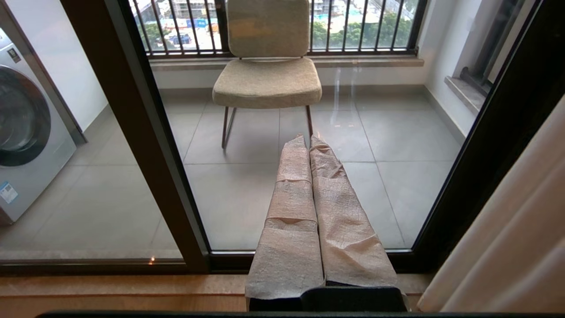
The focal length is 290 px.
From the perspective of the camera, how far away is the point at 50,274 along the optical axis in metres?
1.163
